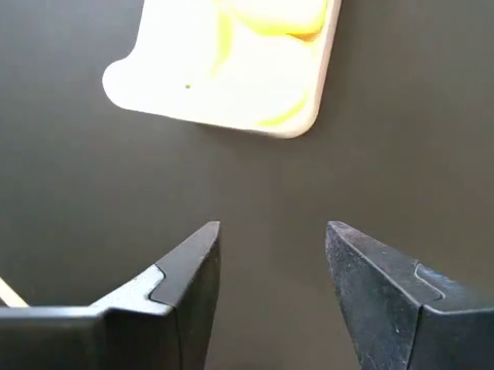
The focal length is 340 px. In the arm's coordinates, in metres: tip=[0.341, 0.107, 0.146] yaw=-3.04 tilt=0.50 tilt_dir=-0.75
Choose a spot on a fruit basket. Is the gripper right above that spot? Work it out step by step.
Fruit basket: pixel (232, 62)
Going straight down, the gripper lands at: (333, 212)
Error right in the picture ≈ -0.072 m
Error up in the picture ≈ 0.113 m
Picture right, in the arm's axes = (cos(yaw), sin(yaw)) = (cos(-3.04), sin(-3.04)) = (-0.995, -0.101)
Picture up, in the arm's axes = (-sin(yaw), cos(yaw)) = (0.101, -0.995)
Move = error right × picture right + error up × picture up = -0.072 × (-0.995, -0.101) + 0.113 × (0.101, -0.995) = (0.083, -0.105) m
Target = tip + move = (0.341, 0.107) + (0.083, -0.105) = (0.424, 0.002) m
Length of the move = √(0.083² + (-0.105)²) = 0.134 m
Lined up (within 0.02 m)? 0.134 ≥ 0.02, so no
